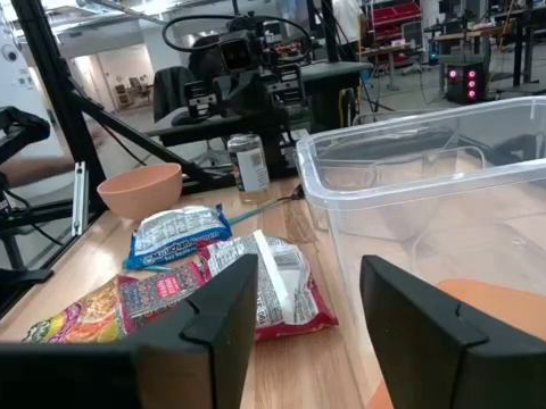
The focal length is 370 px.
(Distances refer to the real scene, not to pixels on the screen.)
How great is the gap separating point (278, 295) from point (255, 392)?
0.256ft

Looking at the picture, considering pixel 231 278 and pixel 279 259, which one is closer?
pixel 231 278

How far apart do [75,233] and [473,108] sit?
25.42 inches

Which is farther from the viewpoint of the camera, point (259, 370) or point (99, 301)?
point (99, 301)

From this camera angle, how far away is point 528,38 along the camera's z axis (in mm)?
4126

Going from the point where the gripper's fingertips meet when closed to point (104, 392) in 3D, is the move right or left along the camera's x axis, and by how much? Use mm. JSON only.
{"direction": "left", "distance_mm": 28}

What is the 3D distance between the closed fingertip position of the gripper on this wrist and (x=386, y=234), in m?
0.149

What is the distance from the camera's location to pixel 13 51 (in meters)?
3.922

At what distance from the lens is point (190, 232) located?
1.692 ft

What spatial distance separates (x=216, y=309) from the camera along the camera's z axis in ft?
0.231

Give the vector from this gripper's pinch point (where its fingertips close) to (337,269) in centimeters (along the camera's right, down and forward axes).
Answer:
(6.1, 5.5, 30.8)

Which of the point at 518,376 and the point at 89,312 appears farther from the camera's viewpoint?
the point at 89,312

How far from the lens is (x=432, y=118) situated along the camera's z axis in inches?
14.72

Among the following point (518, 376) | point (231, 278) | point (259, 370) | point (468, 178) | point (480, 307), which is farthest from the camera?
point (259, 370)

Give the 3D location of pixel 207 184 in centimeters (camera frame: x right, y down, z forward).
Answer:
(-13.3, -4.0, 75.7)

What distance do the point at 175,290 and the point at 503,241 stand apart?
0.927 ft

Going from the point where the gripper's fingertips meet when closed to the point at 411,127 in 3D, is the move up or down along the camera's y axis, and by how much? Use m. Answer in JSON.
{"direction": "up", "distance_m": 0.098}

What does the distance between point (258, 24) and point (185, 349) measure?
623 mm

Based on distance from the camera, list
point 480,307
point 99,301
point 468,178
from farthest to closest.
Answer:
1. point 99,301
2. point 480,307
3. point 468,178

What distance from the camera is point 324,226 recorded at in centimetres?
51.8

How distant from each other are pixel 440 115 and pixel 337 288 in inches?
8.08

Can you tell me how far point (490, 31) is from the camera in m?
4.346

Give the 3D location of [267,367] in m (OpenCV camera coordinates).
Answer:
(-0.004, 0.135, 0.306)

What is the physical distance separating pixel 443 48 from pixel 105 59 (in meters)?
4.442

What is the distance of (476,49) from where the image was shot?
4687mm

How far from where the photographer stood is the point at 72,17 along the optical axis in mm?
4506

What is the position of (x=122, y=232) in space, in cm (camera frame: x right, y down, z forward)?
(-25.9, 4.8, 63.7)
